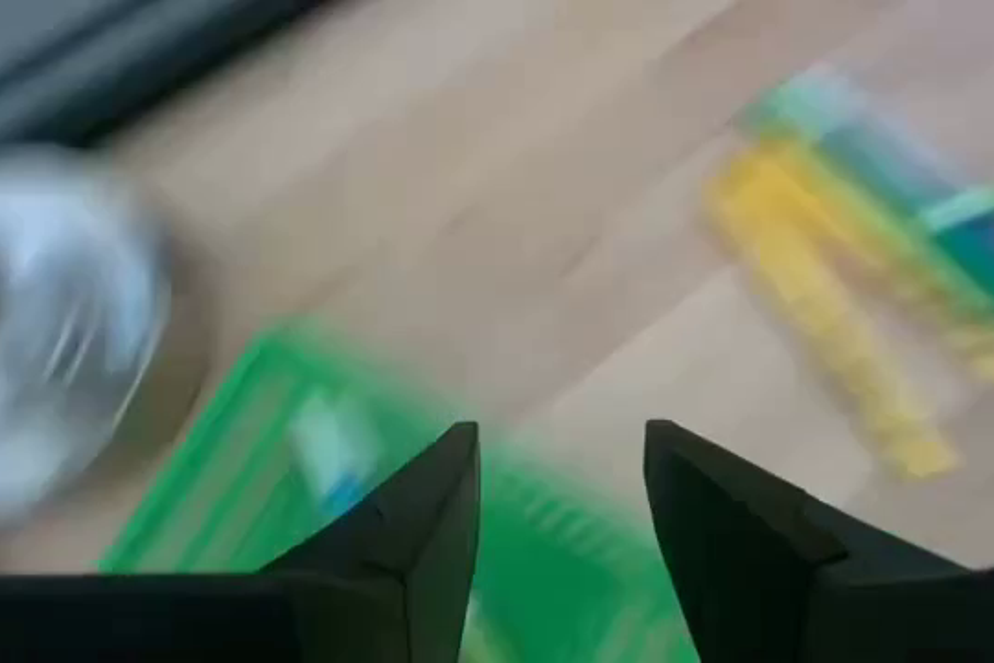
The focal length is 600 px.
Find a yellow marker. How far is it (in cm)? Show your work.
Position in the image: (759, 209)
Opposite edges: (731, 168), (945, 470)
Size in pixels = √((945 - 731)² + (470 - 168)²) = 370 px
Physical size ≈ 14.5 cm
Depth = focal length · physical size / size in pixels = 600 · 14.5 / 370 = 23.5 cm
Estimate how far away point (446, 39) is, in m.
0.285
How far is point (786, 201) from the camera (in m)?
0.248
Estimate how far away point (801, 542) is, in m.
0.062
